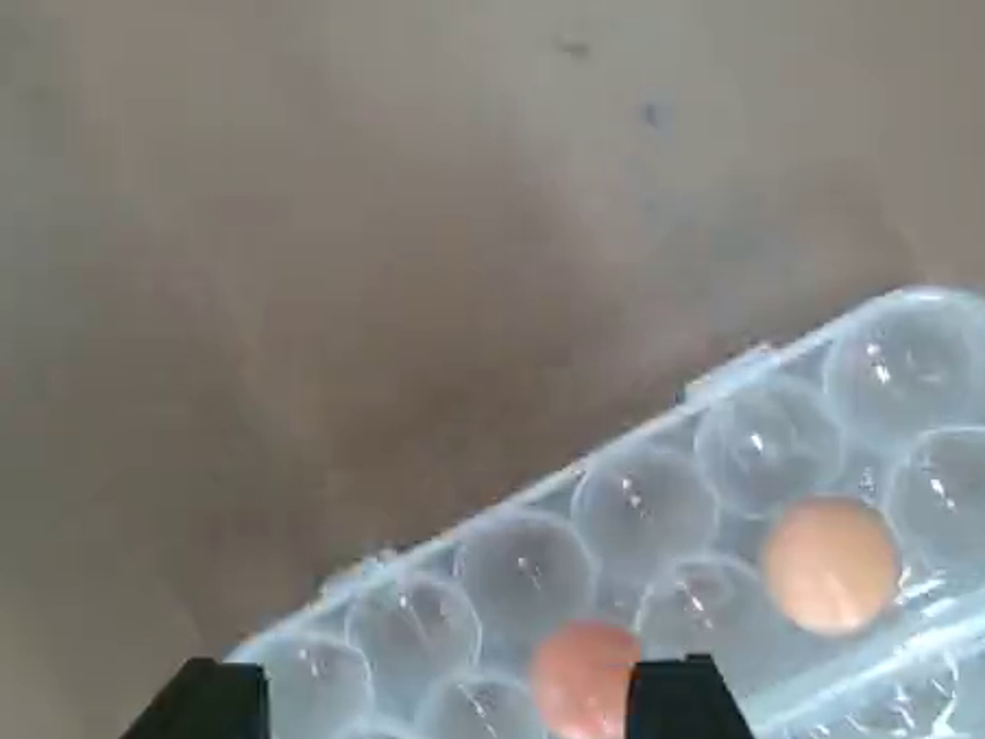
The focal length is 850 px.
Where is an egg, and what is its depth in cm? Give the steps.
Location: (829, 554)
Opposite edges: (783, 612), (879, 516)
Size in the image = √((879 - 783)² + (612 - 516)²) = 136 px
True size ≈ 4.5 cm
Depth = focal length × true size / size in the image = 850 × 4.5 / 136 = 28.1 cm
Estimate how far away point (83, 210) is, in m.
0.30
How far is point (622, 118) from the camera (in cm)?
28.3
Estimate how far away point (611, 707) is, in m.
0.28
